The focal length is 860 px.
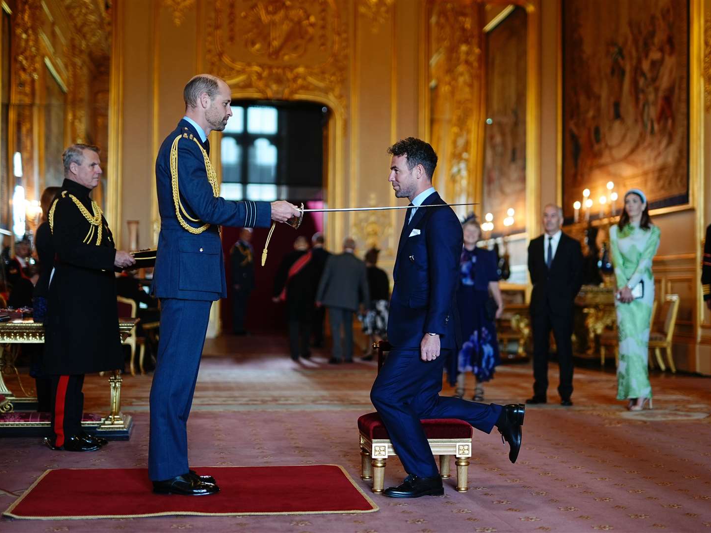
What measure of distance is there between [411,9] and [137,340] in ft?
21.7

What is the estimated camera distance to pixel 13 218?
11.6 metres

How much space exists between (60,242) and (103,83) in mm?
8392

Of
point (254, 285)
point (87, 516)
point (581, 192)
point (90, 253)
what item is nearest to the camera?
point (87, 516)

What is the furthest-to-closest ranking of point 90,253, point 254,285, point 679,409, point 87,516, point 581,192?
point 254,285
point 581,192
point 679,409
point 90,253
point 87,516

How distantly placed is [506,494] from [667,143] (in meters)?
7.23

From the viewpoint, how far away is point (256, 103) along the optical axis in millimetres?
12629

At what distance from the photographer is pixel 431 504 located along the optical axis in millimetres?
3379

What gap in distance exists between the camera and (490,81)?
44.4 ft

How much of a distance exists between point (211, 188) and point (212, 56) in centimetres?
928

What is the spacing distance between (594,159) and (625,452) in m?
7.61

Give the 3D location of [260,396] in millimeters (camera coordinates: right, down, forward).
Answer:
(-773, 1055, 7010)

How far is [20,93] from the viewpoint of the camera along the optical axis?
38.5ft

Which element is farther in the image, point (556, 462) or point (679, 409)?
point (679, 409)

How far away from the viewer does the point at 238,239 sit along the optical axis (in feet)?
57.6

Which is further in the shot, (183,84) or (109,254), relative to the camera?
(183,84)

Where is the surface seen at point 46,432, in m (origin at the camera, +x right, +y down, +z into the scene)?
(-1.76, 0.94, 4.91)

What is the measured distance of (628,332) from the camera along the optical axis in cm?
616

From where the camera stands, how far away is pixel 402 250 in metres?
3.61

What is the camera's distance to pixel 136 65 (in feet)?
39.2

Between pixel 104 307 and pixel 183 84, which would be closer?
pixel 104 307

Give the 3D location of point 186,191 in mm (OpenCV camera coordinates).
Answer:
(-648, -289, 3313)

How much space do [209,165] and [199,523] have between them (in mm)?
1381
